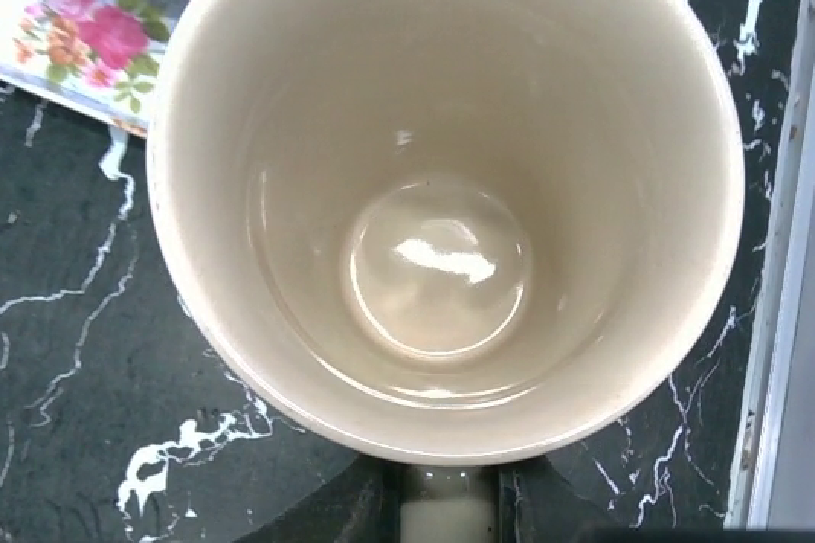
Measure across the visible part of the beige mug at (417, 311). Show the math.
Physical span ≈ 7.7 cm
Edges: (191, 311), (711, 311)
Span in the image = 711 - 191 = 520 px
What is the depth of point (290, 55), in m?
0.11
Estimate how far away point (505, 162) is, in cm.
14.4
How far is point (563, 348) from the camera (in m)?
0.13
